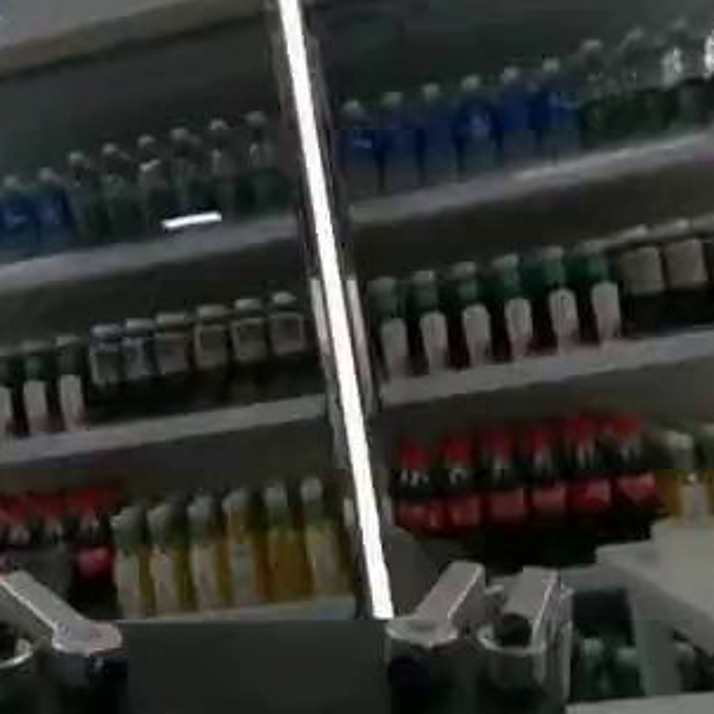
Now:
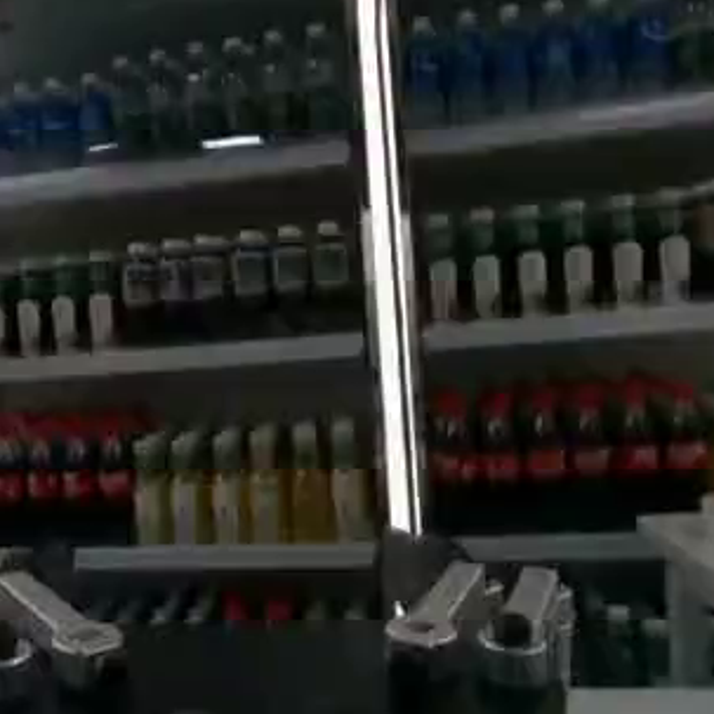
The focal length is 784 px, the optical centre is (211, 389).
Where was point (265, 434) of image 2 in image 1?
[237, 500]
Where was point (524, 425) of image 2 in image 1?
[484, 469]
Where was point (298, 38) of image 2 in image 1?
[239, 126]
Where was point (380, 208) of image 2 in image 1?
[328, 277]
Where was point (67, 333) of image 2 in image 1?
[39, 415]
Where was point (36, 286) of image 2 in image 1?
[7, 372]
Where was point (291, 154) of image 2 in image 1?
[241, 231]
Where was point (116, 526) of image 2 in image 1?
[98, 604]
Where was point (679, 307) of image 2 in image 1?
[615, 347]
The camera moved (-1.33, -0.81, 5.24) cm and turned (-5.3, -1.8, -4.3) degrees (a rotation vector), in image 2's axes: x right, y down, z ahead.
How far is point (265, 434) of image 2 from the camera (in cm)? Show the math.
In image 1: (237, 500)
Lens distortion: small
With the camera's turn undone = (237, 500) rotated by (5.3, 1.8, 4.3) degrees = (256, 429)
Shift in x = 256 − 265 = -9 px, too small to triangulate
Depth ≈ 140.6 cm
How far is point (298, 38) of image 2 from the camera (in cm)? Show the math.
In image 1: (239, 126)
Lens distortion: small
With the camera's turn undone = (239, 126) rotated by (5.3, 1.8, 4.3) degrees = (288, 46)
Shift in x = 288 − 298 = -10 px
Pixels from centre = 288 − 211 = 77 px
Depth = (focal length × move right − pixels from centre × move ahead) ÷ shift = (784 × (-1.33) − 77 × 5.24) ÷ (-10) = (-1042.72 − 403.48) ÷ (-10) = -1446.2 ÷ (-10) = 144.6 cm
